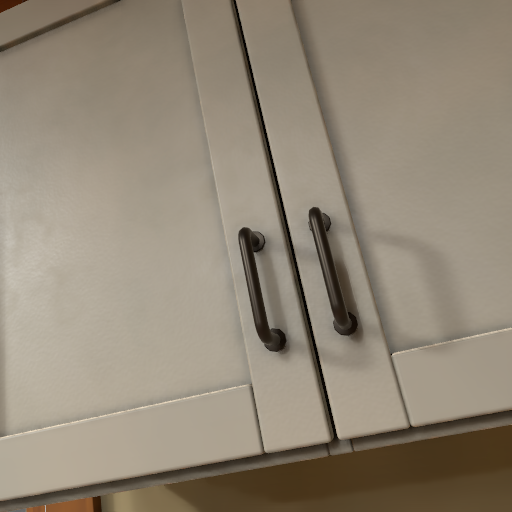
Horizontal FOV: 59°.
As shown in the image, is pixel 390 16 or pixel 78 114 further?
pixel 78 114

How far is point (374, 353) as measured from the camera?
1.047ft

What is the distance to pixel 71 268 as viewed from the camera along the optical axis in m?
0.42

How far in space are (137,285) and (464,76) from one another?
319mm

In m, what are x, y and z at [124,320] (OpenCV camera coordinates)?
(-0.113, 0.056, 0.388)

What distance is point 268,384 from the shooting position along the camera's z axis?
13.15 inches

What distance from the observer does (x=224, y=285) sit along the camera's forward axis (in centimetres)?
37.1

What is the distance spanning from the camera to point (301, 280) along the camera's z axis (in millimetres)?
348

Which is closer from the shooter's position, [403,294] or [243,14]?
[403,294]

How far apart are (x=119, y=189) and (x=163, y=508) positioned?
46.4cm

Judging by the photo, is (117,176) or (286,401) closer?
(286,401)

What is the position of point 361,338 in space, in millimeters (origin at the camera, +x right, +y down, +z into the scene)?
(76, 59, 324)

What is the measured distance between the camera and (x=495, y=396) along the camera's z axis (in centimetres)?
29.2

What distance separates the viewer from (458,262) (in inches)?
12.81

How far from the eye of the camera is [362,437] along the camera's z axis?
0.33 metres

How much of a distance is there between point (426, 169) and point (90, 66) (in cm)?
35.6

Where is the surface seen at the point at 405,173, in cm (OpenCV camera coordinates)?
(11.7, -6.4, 35.2)

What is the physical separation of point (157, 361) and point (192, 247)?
99 mm

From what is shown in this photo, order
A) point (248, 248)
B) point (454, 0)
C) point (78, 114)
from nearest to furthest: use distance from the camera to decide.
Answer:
1. point (248, 248)
2. point (454, 0)
3. point (78, 114)

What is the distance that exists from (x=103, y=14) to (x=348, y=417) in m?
0.47

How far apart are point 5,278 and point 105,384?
0.508 ft

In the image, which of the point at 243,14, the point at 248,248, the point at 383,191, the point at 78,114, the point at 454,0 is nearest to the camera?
the point at 248,248

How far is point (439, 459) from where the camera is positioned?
21.78 inches
